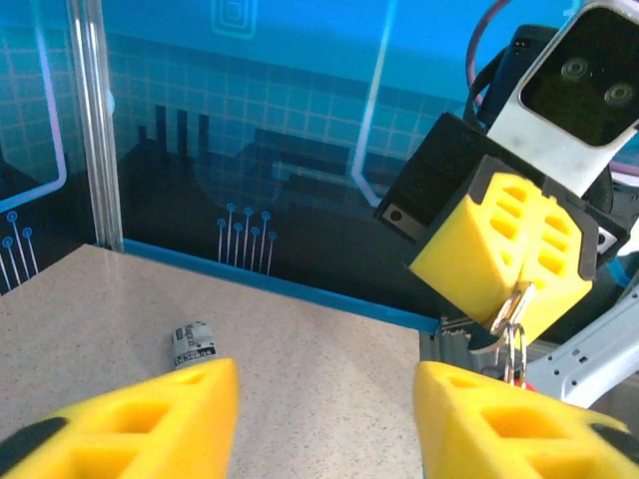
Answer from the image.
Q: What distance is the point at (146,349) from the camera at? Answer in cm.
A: 59.0 centimetres.
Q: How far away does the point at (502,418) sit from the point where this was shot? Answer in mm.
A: 71 millimetres.
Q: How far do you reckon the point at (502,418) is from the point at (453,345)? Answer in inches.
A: 27.0 inches.
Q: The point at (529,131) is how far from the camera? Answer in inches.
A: 6.7 inches.
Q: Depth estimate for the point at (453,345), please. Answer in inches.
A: 27.7 inches.
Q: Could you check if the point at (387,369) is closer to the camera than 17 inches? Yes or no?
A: No.
